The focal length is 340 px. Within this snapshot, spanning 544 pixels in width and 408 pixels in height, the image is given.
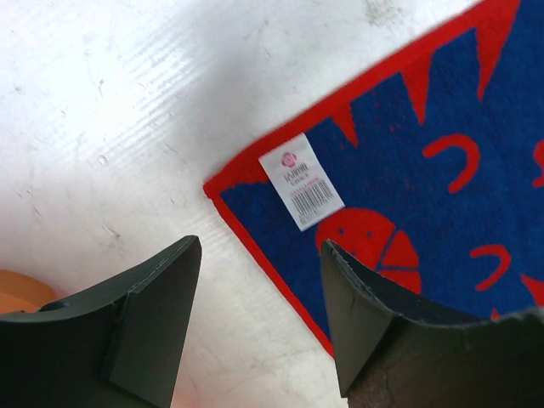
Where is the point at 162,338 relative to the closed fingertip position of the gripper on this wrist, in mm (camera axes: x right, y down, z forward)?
(-28, 23, -47)

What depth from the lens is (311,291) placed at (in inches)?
9.38

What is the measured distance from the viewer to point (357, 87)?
186 mm

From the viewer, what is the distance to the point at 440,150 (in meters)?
0.207

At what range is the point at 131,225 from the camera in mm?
201

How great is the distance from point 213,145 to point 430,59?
0.427 feet

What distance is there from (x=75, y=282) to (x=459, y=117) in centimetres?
26.0

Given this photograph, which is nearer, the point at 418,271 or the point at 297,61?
the point at 297,61

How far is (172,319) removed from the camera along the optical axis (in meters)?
0.113

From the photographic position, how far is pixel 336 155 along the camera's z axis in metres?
0.200

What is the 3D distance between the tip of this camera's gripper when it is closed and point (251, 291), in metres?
0.092

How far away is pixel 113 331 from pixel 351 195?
0.168 meters

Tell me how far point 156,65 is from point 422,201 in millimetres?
179

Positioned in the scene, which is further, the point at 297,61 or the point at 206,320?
the point at 206,320

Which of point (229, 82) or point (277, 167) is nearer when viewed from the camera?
point (229, 82)

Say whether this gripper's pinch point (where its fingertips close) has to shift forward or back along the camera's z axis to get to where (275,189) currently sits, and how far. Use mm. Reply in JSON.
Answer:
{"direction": "forward", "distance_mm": 54}

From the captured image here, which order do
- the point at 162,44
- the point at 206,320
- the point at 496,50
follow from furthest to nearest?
the point at 206,320
the point at 496,50
the point at 162,44

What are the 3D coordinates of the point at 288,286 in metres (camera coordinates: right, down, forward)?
(0.013, 0.055, 0.234)

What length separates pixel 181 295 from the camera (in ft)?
0.402

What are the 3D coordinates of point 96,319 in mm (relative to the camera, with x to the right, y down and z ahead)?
(-34, 22, 65)

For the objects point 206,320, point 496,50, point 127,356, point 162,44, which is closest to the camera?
point 127,356

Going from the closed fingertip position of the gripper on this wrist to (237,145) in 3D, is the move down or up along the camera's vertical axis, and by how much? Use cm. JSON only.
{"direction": "up", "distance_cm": 5.2}

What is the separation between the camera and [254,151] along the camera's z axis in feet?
0.632

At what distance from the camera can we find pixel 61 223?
0.195 metres

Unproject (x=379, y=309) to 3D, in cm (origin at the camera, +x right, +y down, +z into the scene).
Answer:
(2.4, 2.3, 7.4)

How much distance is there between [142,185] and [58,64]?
72mm

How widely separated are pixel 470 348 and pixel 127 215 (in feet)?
0.626
